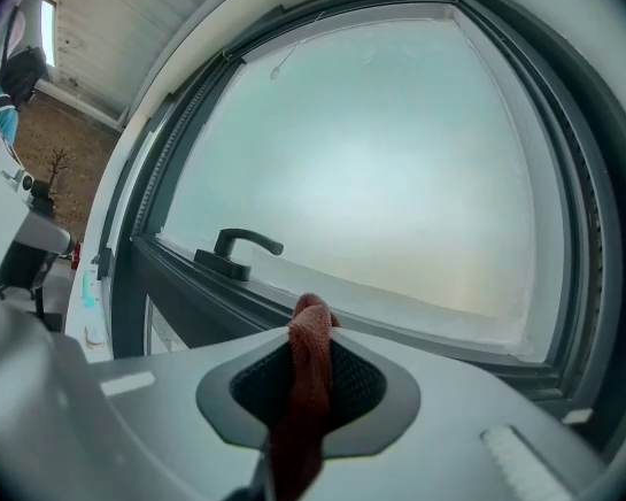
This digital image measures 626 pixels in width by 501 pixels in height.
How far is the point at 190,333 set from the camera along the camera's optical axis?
0.590 ft

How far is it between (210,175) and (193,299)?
1.031 feet

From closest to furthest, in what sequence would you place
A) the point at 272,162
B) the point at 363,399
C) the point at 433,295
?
1. the point at 363,399
2. the point at 433,295
3. the point at 272,162

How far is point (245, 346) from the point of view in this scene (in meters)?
0.076

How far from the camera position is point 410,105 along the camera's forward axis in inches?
7.20

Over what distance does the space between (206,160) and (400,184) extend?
1.531 ft

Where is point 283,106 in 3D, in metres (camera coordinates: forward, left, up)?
(0.292, 0.063, 0.297)

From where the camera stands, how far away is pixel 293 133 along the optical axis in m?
0.261

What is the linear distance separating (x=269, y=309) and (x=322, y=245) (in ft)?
0.311

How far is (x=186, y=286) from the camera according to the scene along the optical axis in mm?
180

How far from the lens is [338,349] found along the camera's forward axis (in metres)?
0.081

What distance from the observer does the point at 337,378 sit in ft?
0.267

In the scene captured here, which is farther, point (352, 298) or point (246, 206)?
point (246, 206)

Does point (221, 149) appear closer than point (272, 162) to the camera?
No

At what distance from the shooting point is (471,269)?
13.5 centimetres

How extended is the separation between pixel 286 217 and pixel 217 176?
23.5 centimetres

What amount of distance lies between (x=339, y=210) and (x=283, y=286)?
0.117 m

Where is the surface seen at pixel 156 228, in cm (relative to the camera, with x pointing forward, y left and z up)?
(41.5, 46.7, 6.3)

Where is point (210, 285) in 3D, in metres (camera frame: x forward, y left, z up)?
(0.187, 0.120, -0.042)

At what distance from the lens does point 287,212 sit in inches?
9.21

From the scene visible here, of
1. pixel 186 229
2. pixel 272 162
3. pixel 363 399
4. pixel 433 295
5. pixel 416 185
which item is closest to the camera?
pixel 363 399

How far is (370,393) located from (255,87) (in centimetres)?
64.2

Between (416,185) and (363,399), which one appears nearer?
(363,399)
